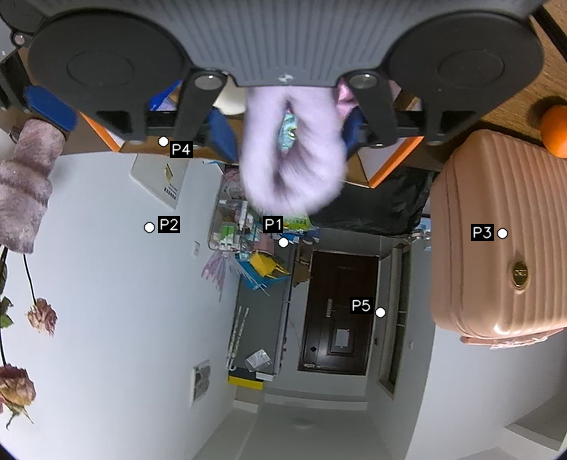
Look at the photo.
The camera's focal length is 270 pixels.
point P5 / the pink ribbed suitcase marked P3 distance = 13.9 feet
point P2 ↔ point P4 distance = 3.1 feet
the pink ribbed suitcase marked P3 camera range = 0.6 feet
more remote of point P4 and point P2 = point P2
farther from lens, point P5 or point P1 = point P5
